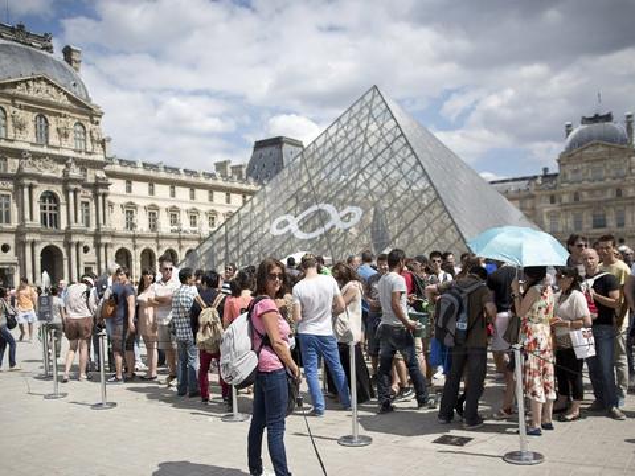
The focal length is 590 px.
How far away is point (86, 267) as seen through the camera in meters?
44.8

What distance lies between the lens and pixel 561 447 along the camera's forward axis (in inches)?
182

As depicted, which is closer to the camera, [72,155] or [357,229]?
[357,229]

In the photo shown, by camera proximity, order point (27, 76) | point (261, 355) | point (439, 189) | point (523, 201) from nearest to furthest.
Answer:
point (261, 355)
point (439, 189)
point (27, 76)
point (523, 201)

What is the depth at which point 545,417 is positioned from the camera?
17.1ft

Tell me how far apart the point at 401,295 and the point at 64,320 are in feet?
17.6

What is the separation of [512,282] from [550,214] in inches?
2757

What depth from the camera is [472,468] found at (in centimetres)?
419

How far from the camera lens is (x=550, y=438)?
16.1 feet

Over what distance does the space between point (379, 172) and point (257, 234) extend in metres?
4.34

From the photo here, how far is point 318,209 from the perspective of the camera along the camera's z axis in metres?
18.2

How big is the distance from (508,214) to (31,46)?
40.1m

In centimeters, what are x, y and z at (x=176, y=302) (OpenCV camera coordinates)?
(-179, 81, 748)

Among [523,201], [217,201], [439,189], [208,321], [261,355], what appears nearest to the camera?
[261,355]

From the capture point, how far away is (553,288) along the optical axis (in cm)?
609

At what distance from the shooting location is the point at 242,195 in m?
62.5

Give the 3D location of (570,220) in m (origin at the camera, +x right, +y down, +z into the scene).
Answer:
(29.49, -2.08, 69.60)

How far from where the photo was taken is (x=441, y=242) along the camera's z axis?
50.5 ft

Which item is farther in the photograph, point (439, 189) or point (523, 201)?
point (523, 201)

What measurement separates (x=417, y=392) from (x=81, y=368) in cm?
526

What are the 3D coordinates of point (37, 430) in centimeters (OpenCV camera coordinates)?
(-279, 192, 586)

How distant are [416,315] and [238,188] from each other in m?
55.8

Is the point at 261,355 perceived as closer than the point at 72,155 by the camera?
Yes
